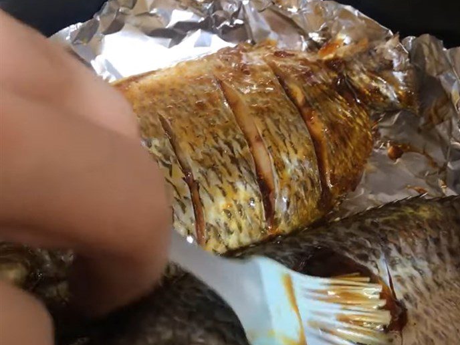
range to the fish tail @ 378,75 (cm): 44.5
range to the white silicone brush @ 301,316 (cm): 31.3
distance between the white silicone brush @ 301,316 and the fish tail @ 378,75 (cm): 17.2
